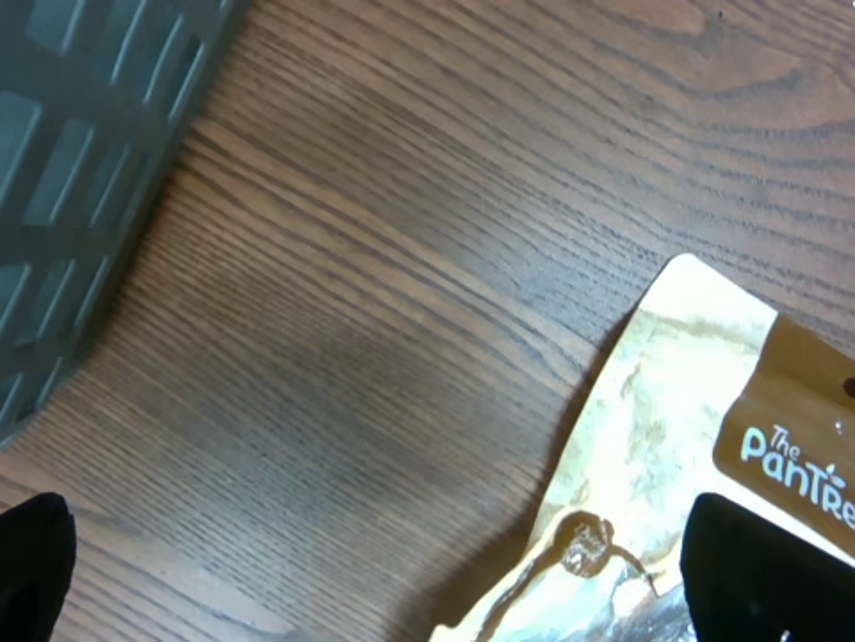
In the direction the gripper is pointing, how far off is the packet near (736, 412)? 9.4 centimeters along the approach axis.
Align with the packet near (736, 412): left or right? The answer is right.
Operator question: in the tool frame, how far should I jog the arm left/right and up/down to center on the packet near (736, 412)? Move 12.7 centimeters right and 4.3 centimeters down.
